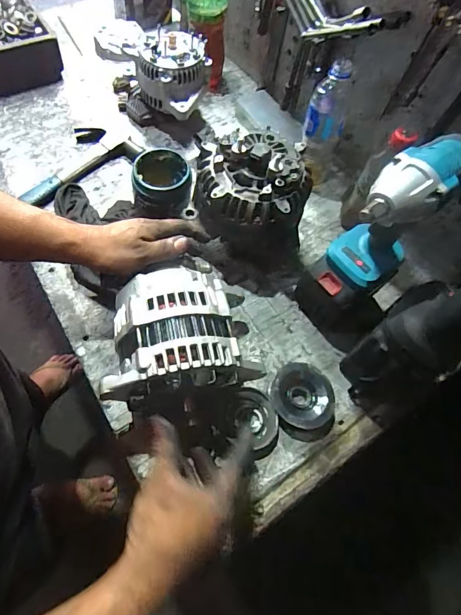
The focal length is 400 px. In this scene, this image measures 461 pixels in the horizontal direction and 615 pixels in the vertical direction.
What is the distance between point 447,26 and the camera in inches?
18.25

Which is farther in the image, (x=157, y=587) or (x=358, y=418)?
(x=358, y=418)

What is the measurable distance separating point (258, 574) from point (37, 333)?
1.172 m

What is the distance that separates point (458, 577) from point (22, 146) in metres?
1.666

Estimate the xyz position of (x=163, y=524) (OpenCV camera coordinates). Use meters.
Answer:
(-0.061, 0.184, 0.377)

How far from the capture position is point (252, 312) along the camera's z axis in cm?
61.2

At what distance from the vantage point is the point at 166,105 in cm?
68.2

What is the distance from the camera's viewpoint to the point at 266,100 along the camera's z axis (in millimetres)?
788

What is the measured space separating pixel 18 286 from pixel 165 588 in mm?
1363

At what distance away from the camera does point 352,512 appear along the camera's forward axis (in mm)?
1675

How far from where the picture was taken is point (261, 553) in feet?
5.477

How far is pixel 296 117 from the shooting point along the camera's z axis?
30.93 inches

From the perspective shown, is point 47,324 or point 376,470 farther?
point 376,470

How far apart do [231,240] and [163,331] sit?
0.206 meters

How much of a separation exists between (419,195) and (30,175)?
0.622 m

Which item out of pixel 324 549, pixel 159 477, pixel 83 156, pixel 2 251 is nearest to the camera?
pixel 159 477

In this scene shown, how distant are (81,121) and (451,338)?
0.699 metres

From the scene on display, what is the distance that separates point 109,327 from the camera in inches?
22.55

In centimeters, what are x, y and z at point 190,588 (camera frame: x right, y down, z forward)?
(-15.7, 98.7, 160.0)

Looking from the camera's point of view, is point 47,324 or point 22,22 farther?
point 47,324

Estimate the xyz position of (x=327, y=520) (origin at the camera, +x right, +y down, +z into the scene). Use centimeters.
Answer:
(34.8, 77.3, 168.4)

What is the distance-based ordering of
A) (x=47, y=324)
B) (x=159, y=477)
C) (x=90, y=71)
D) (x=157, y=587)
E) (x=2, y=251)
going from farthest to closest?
(x=47, y=324) → (x=90, y=71) → (x=2, y=251) → (x=159, y=477) → (x=157, y=587)

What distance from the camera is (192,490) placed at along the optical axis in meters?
0.397
